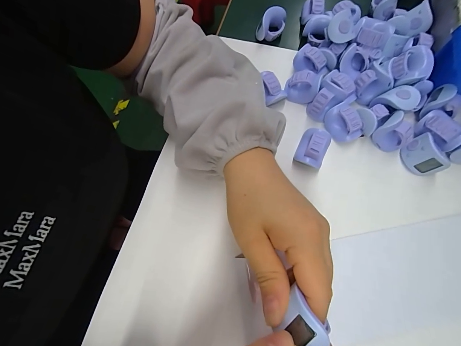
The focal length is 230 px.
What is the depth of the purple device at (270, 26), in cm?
29.8
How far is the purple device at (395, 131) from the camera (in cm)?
24.2
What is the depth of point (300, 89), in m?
0.256
